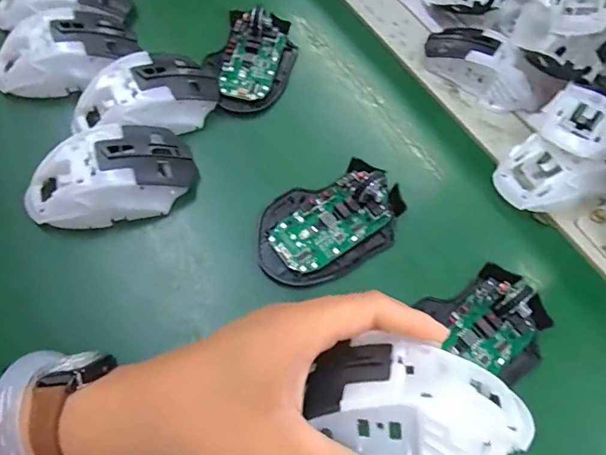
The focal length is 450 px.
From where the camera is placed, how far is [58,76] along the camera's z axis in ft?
1.165

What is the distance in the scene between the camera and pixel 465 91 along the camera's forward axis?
409mm

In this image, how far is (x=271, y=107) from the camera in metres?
0.384

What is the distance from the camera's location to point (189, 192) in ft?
1.104

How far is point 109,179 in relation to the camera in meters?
0.305

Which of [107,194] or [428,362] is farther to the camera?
[107,194]

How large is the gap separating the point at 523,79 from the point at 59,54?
0.382 meters

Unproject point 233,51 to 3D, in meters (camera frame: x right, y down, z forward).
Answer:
(-0.061, -0.154, 0.396)

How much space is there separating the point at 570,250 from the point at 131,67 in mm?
361

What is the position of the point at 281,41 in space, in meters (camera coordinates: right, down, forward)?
(-0.019, -0.169, 0.411)

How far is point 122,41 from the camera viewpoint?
0.382m

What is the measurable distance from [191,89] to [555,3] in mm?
291

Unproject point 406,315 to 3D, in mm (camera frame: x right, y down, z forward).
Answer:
(47, 39, 204)

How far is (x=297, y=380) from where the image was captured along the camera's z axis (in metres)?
0.184

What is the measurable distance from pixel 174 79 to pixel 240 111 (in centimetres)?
5.7

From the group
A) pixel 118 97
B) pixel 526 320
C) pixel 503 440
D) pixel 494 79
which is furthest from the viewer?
pixel 494 79

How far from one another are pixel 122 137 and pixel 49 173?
5.5cm

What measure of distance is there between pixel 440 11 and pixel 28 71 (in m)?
0.382

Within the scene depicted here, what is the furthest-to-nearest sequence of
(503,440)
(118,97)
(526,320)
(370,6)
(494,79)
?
(370,6), (494,79), (118,97), (526,320), (503,440)

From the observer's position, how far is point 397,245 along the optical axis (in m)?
0.330

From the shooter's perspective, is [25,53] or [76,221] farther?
[25,53]

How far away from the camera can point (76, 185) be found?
30.1 cm

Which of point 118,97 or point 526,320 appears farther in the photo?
point 118,97
